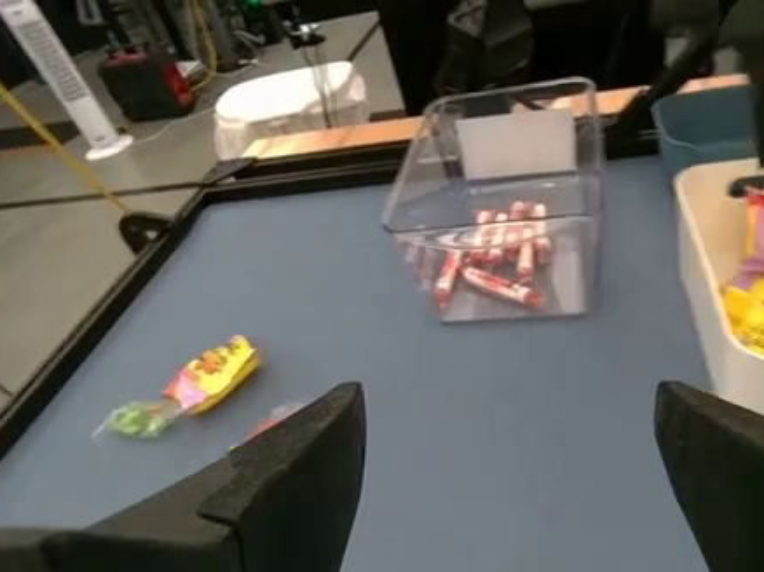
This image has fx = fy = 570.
Question: Tell me how far the end effector's fingertips are from the yellow packet at pixel 754,320. Report lengths in mm. Digits only.
Answer: 288

